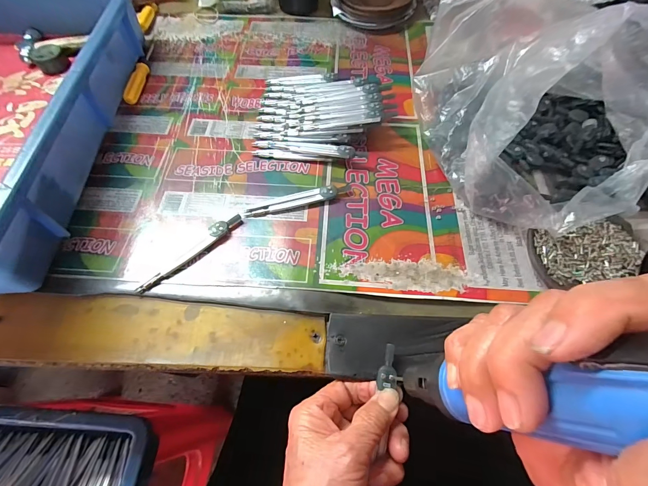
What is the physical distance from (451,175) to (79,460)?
1.620 feet

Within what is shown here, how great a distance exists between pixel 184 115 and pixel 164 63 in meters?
0.12

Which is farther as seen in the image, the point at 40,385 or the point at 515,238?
the point at 40,385

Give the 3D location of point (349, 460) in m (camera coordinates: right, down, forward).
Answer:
(0.015, 0.129, 0.188)

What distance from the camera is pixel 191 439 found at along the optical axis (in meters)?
0.61

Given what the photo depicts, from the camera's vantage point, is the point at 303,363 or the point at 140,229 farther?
the point at 140,229

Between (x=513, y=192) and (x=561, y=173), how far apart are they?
0.11 metres

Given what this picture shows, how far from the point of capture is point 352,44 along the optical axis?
1.550ft

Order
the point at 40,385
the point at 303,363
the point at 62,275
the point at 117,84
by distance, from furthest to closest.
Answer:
the point at 40,385 → the point at 117,84 → the point at 62,275 → the point at 303,363

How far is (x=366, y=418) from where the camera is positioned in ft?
0.69

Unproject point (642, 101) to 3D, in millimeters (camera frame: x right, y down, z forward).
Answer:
(310, -138, 308)

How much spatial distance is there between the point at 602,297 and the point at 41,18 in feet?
2.25

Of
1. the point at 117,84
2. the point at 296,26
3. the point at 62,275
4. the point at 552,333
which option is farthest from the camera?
the point at 296,26

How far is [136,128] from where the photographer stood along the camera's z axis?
0.38 metres

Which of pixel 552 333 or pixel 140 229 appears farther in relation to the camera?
pixel 140 229

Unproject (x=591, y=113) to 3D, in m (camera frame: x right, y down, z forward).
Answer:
(0.314, -0.152, 0.372)

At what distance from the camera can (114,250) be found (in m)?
0.30

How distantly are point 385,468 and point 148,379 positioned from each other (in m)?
0.82

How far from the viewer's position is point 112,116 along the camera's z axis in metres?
0.38

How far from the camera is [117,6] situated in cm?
37.6

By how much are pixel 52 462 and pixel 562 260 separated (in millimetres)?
543

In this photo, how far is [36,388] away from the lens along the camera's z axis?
31.29 inches

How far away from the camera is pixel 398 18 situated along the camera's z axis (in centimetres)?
48.9
